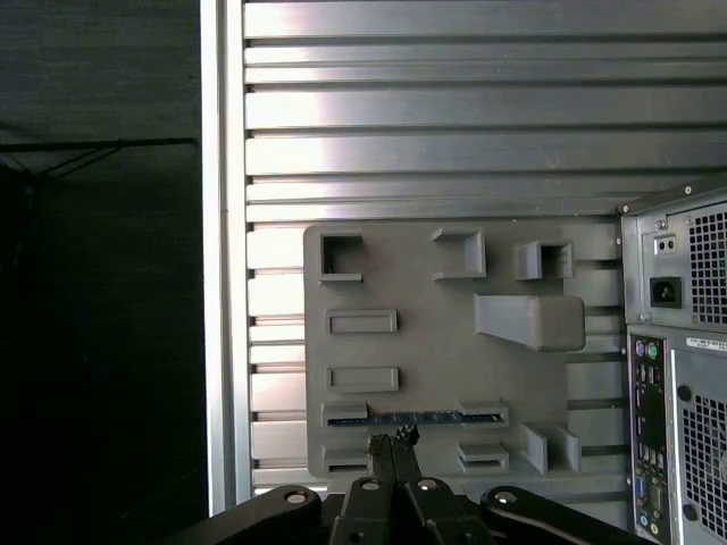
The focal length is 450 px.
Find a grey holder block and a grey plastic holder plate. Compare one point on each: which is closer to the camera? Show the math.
Grey holder block: at (549, 324), depth ≈ 23.7 cm
Grey plastic holder plate: at (450, 368), depth ≈ 37.4 cm
Compare the depths: 23.7 < 37.4
Closer: grey holder block
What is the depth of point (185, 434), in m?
1.19
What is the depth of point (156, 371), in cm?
119.9
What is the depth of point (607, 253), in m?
0.39
